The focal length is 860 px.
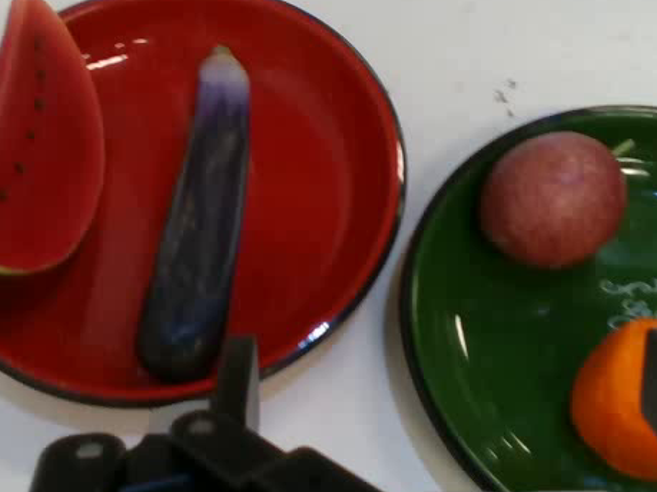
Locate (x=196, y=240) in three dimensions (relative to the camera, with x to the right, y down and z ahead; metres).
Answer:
(-0.061, -0.002, 0.398)

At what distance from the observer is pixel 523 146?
40.9 cm

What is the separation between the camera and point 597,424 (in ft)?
1.229

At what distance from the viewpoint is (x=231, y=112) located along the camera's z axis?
0.436 metres

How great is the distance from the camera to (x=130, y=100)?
47.4 cm

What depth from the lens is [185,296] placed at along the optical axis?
38.9cm

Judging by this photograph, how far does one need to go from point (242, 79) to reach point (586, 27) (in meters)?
0.199

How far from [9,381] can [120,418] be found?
0.194 ft

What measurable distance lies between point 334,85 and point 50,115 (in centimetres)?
14.7

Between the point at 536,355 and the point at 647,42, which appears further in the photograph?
the point at 647,42

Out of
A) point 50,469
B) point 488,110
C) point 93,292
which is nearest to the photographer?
point 50,469

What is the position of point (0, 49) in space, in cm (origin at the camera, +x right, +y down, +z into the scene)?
(-15.3, -9.2, 39.7)

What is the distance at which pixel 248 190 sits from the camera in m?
0.450

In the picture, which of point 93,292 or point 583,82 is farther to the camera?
point 583,82

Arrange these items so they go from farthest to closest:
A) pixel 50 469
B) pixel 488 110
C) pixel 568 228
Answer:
pixel 488 110 > pixel 568 228 > pixel 50 469

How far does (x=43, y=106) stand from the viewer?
40.9 centimetres

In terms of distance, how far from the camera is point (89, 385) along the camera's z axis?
1.268 feet

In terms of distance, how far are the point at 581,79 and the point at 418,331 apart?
0.186m

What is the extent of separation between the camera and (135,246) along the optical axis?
0.439 m

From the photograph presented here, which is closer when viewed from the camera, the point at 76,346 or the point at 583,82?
the point at 76,346

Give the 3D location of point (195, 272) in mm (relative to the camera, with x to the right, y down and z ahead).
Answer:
(-61, 12, 393)

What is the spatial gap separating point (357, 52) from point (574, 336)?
0.181m

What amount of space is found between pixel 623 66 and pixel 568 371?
0.182 metres
